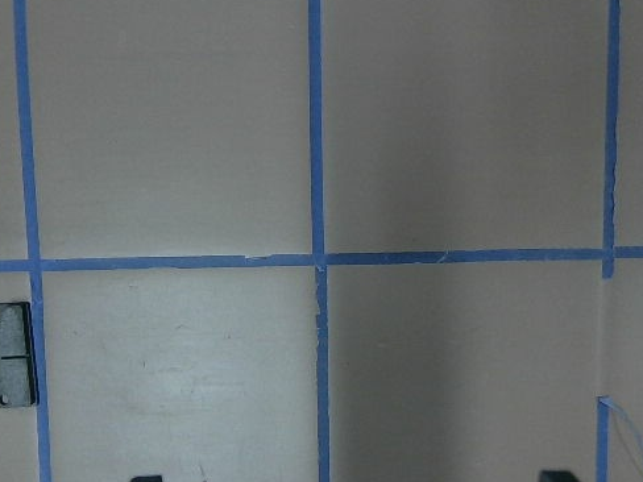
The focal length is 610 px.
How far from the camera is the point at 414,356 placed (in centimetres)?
51.8

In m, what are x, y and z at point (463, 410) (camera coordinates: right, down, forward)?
(0.121, 0.145, 0.522)

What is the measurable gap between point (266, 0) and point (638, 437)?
1.586 feet

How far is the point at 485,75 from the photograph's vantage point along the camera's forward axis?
0.512 meters

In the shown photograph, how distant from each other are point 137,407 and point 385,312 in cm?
22.6

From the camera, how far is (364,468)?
0.520m

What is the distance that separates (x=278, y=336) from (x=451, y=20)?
296 millimetres

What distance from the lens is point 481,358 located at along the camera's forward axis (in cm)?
52.0

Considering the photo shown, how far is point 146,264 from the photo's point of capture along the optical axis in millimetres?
507

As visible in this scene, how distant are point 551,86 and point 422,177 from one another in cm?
12.8

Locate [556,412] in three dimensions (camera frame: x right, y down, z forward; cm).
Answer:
(20.1, 14.7, 52.4)

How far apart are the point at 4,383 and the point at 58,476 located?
9.3 cm

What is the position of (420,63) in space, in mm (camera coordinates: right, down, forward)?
(81, -145, 510)

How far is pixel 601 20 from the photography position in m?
0.514

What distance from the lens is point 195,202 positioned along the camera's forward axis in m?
0.507

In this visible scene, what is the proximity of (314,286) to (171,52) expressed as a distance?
22.5 centimetres

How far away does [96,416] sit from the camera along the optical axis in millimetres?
510

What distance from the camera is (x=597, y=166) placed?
0.518 metres
